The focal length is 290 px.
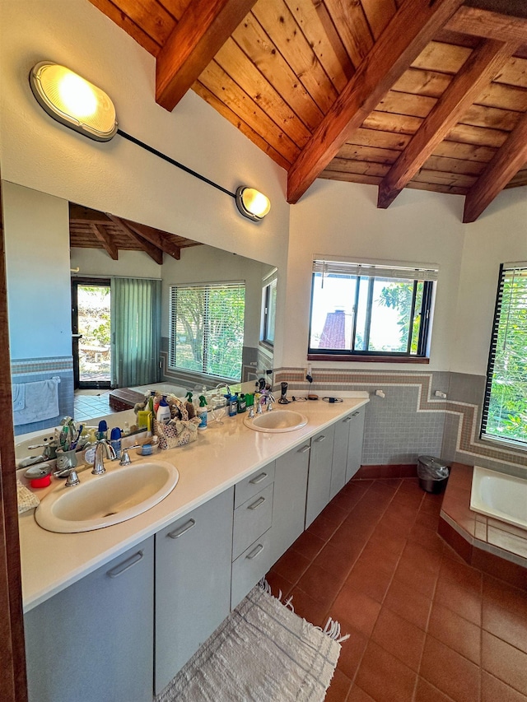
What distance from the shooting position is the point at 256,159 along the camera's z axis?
2006 mm

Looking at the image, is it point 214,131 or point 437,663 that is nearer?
point 437,663

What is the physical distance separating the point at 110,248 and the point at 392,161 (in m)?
2.28

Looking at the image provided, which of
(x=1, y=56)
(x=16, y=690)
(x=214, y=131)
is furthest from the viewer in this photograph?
(x=214, y=131)

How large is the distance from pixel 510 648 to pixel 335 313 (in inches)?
88.6

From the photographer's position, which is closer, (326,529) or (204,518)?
(204,518)

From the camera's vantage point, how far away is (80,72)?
1052 mm

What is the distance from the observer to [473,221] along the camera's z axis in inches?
103

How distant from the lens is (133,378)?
57.9 inches

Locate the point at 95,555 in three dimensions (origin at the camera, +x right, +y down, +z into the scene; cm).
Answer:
(-45, 55, 77)

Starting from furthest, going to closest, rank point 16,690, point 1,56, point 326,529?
point 326,529, point 1,56, point 16,690

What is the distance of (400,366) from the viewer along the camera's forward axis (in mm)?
2717

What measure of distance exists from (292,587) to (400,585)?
0.63m

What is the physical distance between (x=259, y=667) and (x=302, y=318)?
2.12 meters

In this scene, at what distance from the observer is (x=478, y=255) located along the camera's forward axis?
8.56 feet

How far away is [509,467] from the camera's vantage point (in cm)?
253

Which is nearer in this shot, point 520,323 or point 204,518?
point 204,518

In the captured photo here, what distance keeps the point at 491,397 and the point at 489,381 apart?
0.15 meters

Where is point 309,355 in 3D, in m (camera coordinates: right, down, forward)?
(0.41, 0.04, 2.61)

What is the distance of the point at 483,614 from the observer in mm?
1529

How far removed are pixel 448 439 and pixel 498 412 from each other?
0.49 m

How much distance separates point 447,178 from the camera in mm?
2479

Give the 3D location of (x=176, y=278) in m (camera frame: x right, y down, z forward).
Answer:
(-0.48, -0.40, 1.59)
